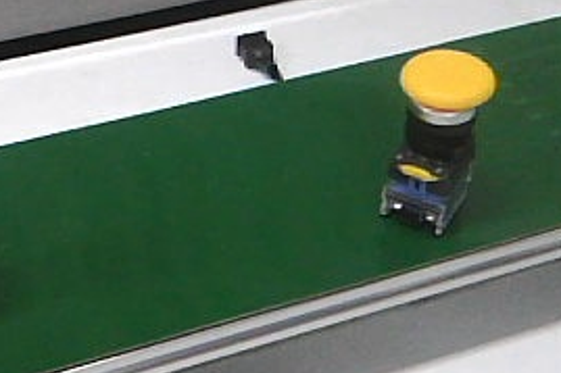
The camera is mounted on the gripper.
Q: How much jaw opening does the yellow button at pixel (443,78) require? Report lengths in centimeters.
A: 3.7
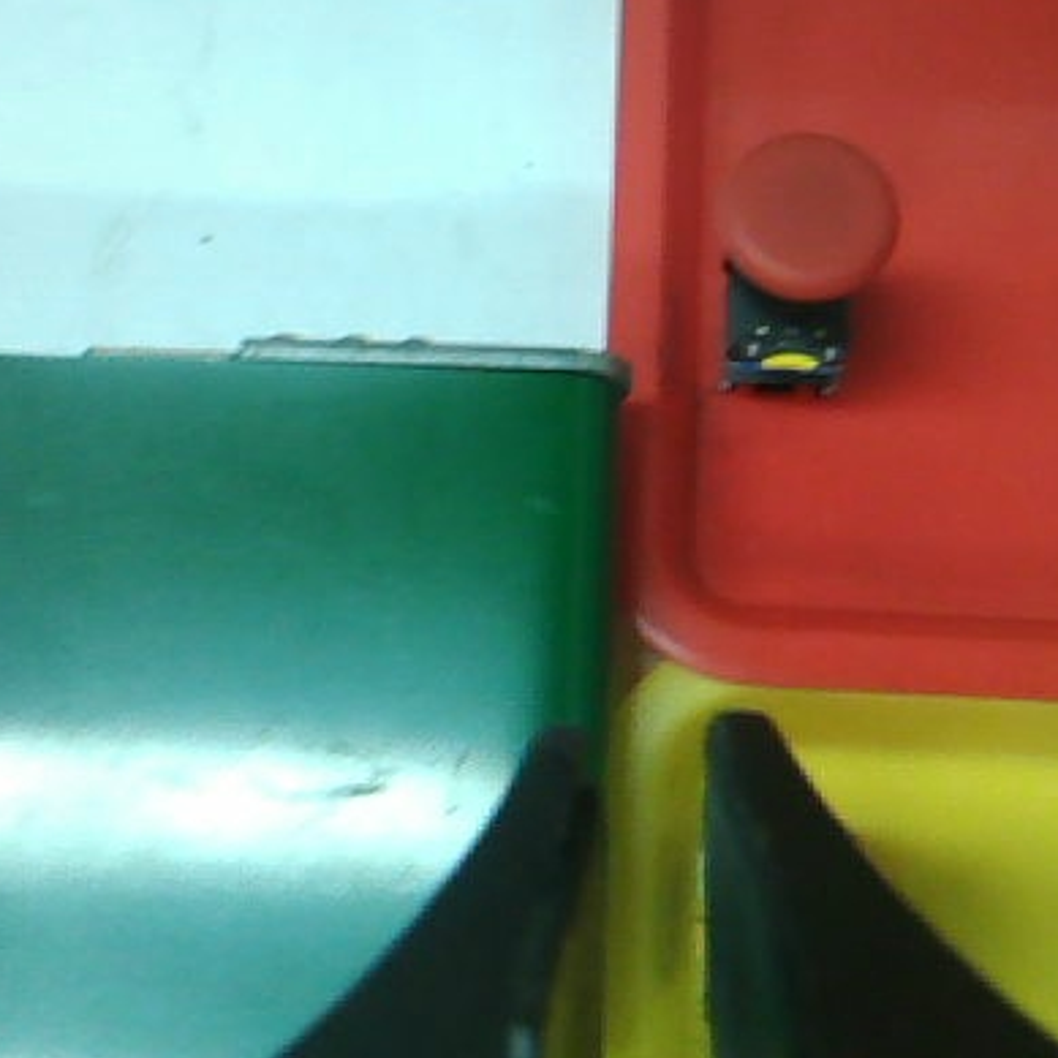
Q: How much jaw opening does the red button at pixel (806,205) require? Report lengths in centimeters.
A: 3.7
